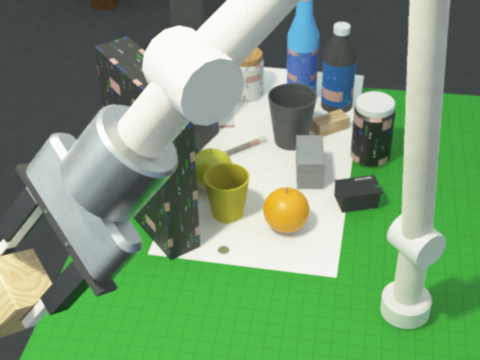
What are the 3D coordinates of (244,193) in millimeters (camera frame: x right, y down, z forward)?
(7, 21, 1274)

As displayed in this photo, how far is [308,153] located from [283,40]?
2.148m

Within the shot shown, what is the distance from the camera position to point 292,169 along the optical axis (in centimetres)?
141.7

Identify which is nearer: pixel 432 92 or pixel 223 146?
pixel 432 92

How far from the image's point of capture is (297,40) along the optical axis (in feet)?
4.924

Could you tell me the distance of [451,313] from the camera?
1.145 metres

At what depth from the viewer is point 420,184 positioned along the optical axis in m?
0.971

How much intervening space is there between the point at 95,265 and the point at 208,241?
64.0 centimetres

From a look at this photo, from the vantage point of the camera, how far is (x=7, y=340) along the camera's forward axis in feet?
7.022

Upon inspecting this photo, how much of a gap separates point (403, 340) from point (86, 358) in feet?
1.430

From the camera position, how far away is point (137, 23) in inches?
140.73

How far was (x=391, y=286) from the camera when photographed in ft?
3.746

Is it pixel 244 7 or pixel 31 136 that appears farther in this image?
pixel 31 136

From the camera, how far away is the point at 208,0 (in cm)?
375.1

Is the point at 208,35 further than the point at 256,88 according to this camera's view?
No

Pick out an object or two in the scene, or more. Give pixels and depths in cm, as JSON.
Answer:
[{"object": "block", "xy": [310, 162], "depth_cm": 134.1}, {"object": "box", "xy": [358, 193], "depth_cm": 130.7}]

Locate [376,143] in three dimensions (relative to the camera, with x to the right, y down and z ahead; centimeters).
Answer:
(23.6, -6.3, 138.1)

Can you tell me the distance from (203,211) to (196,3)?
1640 millimetres
